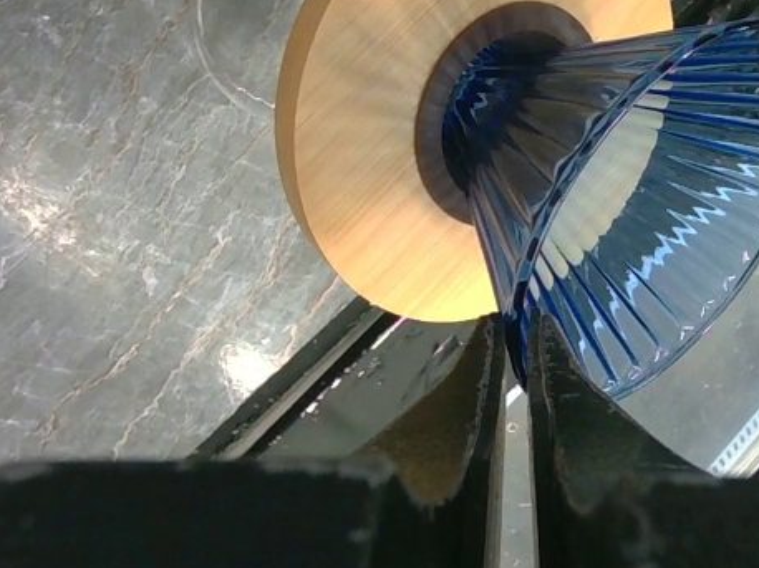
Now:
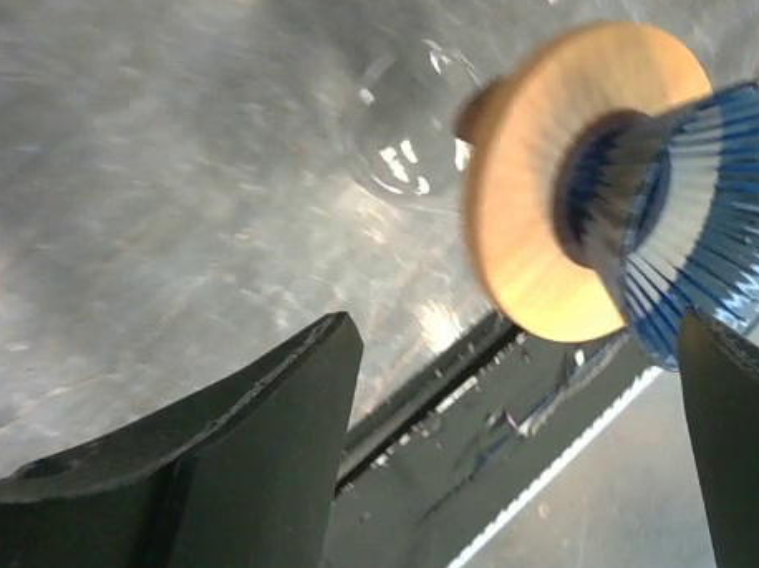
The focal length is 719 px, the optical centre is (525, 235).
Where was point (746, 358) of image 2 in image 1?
on the gripper
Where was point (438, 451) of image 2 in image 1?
[380, 387]
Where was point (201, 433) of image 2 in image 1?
on the gripper
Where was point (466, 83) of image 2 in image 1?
out of view
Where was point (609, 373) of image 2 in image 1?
hidden
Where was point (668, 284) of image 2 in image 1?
[595, 241]
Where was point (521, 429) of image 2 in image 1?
hidden
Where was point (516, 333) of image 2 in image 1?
hidden
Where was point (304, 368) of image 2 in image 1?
on the gripper
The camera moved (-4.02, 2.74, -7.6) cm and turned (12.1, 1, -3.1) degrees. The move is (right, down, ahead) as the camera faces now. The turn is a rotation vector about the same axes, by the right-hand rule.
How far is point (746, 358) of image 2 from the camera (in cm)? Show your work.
Same point in image 1: it moves with the camera, so can't triangulate
Depth ≈ 11.2 cm
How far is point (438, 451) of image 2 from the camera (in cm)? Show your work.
Same point in image 1: (380, 387)
Lens distortion: small
With the camera's turn undone = (380, 387) rotated by (-12.1, -1, 3.1) degrees = (343, 547)
Disparity in y = 547 − 451 = 96 px
Pixels from centre = 547 − 235 = 312 px
Depth = (focal length × move down − pixels from centre × move ahead) ÷ disparity = (719 × 2.74 − 312 × (-7.6)) ÷ 96 = (1970.06 − (-2371.2)) ÷ 96 = 4341.26 ÷ 96 = 45.2 cm
